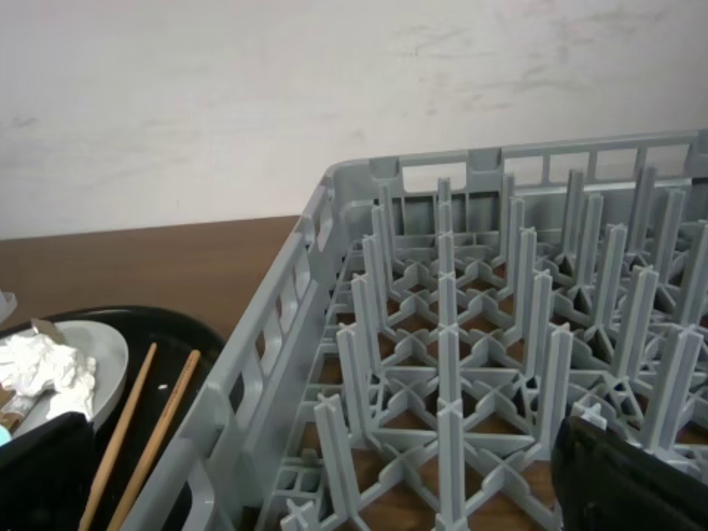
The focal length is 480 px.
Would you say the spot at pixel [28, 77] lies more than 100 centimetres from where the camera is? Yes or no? no
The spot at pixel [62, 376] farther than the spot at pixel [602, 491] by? 25.6 centimetres
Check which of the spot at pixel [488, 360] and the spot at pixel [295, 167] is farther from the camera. the spot at pixel [295, 167]
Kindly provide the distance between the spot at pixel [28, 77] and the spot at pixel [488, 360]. 64.7 centimetres
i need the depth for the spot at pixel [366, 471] 27.6 centimetres
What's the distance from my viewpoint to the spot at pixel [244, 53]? 55.2 centimetres
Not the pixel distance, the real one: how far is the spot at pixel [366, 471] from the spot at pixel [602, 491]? 21.4 centimetres
